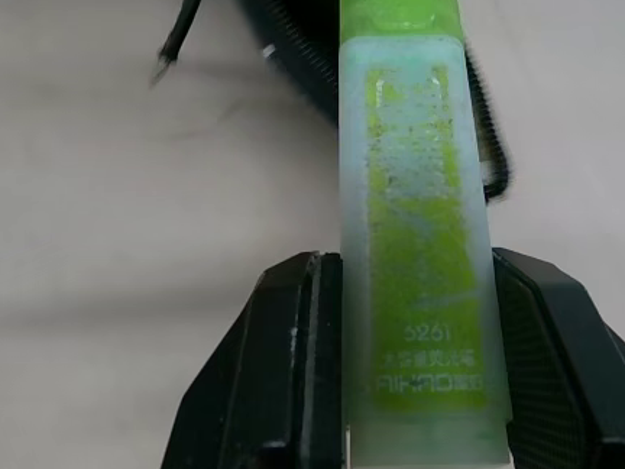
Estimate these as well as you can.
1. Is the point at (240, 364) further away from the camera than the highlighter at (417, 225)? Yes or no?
No
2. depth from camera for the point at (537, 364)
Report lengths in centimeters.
6.9 cm
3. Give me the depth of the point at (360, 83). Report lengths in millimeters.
104 mm
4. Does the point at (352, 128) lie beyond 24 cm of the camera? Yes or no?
No
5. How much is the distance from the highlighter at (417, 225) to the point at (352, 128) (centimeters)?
2.3 cm
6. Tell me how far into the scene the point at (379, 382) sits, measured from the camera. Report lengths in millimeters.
81 mm
